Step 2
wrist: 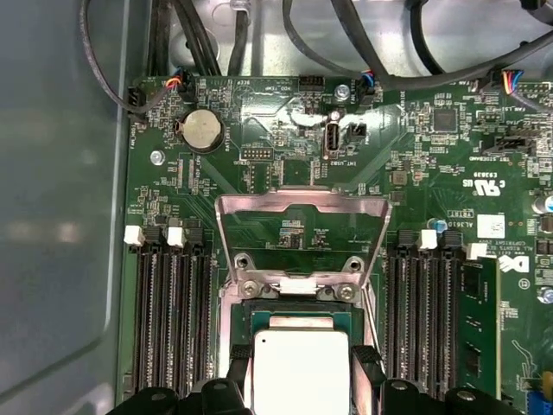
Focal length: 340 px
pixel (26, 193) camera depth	115 mm
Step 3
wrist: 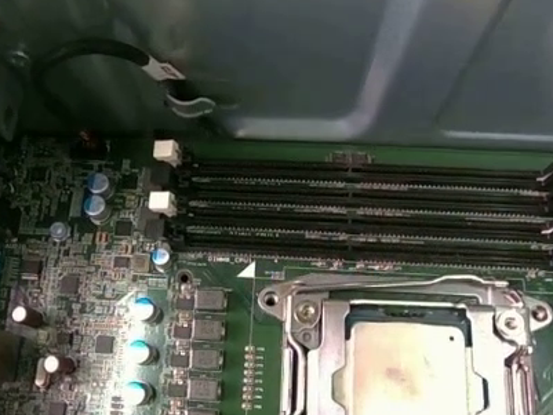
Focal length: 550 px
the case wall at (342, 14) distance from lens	156 mm
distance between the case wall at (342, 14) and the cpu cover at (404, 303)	96 mm
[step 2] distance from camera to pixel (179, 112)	179 mm
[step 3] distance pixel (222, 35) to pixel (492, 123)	104 mm
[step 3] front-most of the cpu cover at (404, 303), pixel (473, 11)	pixel (473, 11)
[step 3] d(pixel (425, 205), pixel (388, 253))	23 mm
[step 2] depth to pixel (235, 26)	196 mm
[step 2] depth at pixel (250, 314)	156 mm
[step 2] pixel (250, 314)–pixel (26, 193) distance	99 mm
